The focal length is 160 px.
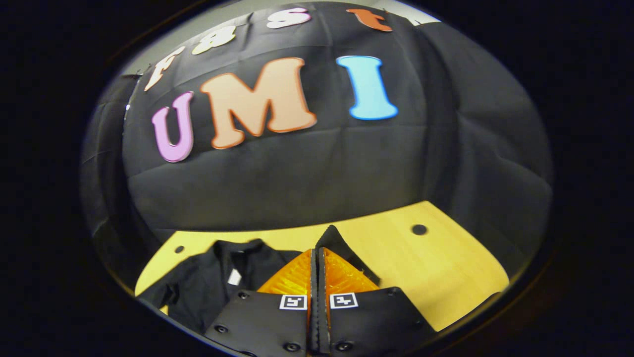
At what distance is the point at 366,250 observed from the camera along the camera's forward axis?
1.138 feet

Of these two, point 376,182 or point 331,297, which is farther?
point 376,182

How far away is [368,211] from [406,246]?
0.222 m

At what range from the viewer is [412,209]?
46.8cm

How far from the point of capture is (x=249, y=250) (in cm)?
34.2

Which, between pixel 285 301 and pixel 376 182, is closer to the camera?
pixel 285 301

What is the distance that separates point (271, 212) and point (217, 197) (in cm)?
19.7

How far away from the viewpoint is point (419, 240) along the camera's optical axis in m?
0.335

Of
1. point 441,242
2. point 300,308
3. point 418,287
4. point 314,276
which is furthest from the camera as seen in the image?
point 441,242

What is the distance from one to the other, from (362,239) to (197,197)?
0.552 m

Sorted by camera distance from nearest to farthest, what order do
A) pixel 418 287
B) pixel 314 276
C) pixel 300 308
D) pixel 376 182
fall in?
1. pixel 300 308
2. pixel 314 276
3. pixel 418 287
4. pixel 376 182

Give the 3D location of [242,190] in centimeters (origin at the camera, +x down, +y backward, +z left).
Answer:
(-1.2, -47.8, 21.9)

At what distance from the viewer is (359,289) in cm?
7.4

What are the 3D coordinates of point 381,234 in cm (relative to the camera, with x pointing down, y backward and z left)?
(12.1, -39.2, -18.2)

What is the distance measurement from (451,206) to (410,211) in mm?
268

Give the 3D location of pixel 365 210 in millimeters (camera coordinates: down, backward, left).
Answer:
(65, -532, -181)

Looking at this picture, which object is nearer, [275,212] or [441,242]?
[441,242]

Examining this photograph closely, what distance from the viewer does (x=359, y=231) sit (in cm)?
42.2

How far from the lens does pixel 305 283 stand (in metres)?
0.083

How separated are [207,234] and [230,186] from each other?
0.752 ft

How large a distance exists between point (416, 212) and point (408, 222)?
0.072m

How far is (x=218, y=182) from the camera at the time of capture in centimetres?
46.1

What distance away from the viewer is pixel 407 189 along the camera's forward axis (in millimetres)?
506
